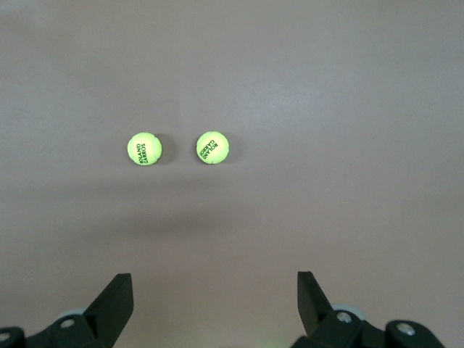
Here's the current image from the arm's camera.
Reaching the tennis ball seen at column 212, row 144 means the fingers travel 0.029 m to the left, 0.074 m up and 0.412 m forward.
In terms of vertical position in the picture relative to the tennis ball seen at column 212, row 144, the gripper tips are further down.
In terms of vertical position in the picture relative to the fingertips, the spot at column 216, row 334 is further down.
